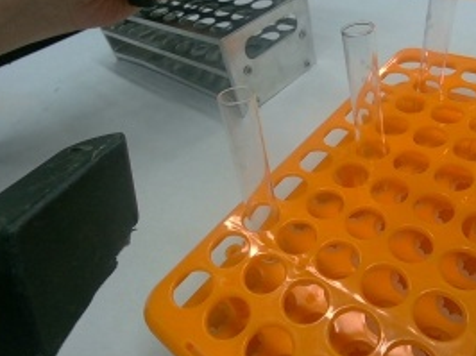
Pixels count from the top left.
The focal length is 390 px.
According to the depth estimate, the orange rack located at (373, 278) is 159 mm from the camera.
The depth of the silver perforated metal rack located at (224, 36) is 297 mm.
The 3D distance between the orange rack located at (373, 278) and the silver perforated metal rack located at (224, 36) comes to 214 mm.
